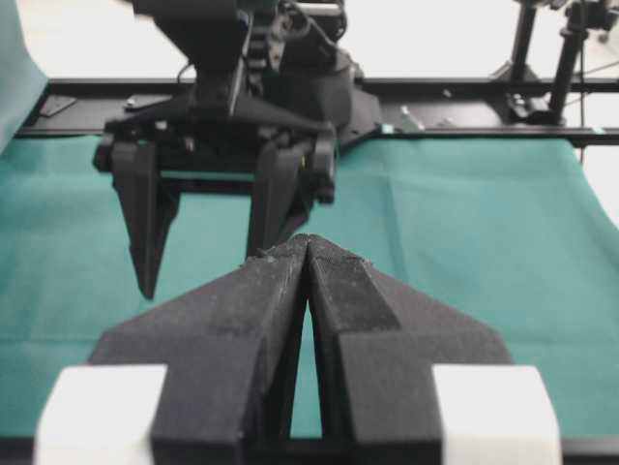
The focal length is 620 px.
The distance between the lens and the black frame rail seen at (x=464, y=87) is 31.1 inches.
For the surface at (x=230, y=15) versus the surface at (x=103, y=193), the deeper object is the surface at (x=103, y=193).
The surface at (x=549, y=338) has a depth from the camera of 18.2 inches.
